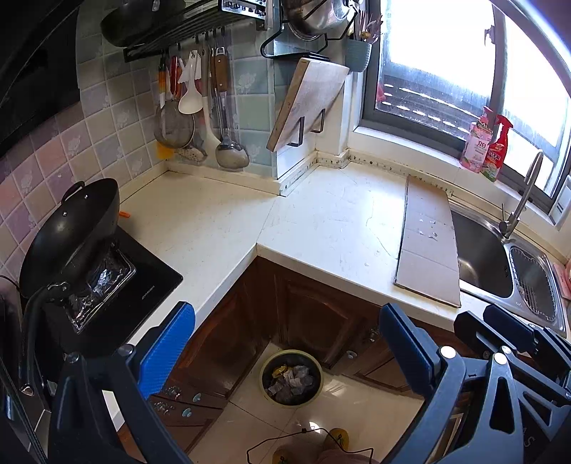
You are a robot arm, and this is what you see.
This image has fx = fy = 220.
<question>am i right that the spot at (407, 231) is further from camera than the spot at (195, 197)
Answer in JSON.</question>
<answer>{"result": false}</answer>
<question>Can you measure the white table at (321, 221) to the spot at (223, 74) (centimeters)? No need to be exact. Answer in JSON.</question>
<answer>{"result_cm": 44}</answer>
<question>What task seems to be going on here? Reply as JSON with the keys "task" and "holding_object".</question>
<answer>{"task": "unclear, the gripper is just open in a kitchen", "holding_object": false}</answer>
<question>Report the depth value at the white table at (321, 221). [centimeters] No need to be exact. Answer in JSON.</question>
<answer>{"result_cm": 52}</answer>
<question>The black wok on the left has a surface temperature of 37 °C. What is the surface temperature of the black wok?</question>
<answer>37 °C</answer>
<question>Is the round trash bin at (292, 378) at less than 46 cm from the camera? Answer in JSON.</question>
<answer>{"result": false}</answer>
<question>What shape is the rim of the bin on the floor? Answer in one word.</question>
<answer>Round</answer>
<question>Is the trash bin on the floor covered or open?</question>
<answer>The bin is open, with rubbish visible inside.</answer>
